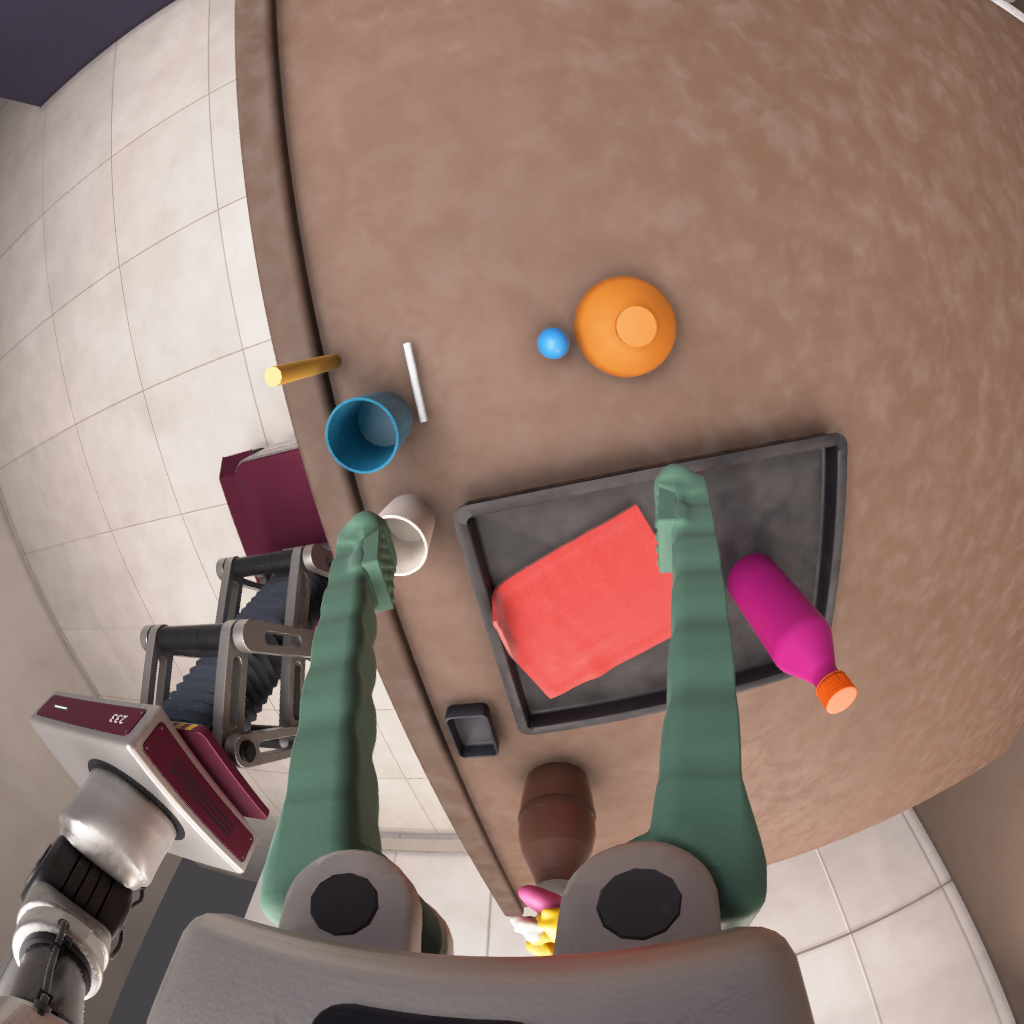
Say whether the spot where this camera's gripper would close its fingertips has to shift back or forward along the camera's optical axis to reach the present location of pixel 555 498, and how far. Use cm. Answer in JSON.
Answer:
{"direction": "forward", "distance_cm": 28.4}

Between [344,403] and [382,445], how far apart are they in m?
0.089

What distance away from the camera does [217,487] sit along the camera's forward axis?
52.72 inches

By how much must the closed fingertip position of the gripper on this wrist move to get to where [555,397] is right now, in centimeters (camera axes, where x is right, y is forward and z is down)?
(3.9, 28.2, -11.4)

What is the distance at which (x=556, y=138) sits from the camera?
356mm

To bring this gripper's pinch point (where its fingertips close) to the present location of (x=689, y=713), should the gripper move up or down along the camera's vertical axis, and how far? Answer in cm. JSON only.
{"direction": "down", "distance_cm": 2.9}

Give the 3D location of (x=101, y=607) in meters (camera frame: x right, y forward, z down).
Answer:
(-1.875, 1.575, 0.436)

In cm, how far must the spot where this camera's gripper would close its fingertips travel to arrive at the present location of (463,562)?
36.1

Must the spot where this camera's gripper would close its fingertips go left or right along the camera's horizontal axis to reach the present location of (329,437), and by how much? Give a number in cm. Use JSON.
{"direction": "left", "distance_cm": 16.5}

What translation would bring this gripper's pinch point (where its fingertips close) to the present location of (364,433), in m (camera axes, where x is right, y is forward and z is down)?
(-0.153, 0.290, -0.082)

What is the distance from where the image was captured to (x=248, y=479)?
3.424 feet

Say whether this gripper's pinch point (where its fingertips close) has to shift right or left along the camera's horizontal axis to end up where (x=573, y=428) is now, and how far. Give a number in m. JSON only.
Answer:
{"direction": "right", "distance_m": 0.058}

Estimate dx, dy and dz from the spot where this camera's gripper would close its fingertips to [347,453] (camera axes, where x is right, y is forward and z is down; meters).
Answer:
(-0.156, 0.248, -0.056)

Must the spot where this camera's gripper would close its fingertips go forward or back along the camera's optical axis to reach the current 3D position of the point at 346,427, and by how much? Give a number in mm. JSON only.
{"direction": "forward", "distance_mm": 259}

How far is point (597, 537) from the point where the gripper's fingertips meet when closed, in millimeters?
335

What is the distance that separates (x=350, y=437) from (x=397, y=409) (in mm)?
62

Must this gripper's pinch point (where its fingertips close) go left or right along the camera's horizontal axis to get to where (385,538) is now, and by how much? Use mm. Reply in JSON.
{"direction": "left", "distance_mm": 49}

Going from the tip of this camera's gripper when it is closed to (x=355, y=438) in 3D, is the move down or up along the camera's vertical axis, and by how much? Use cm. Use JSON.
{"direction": "up", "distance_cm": 7.4}

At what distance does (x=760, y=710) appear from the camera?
61.3 cm

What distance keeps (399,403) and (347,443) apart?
0.062 meters
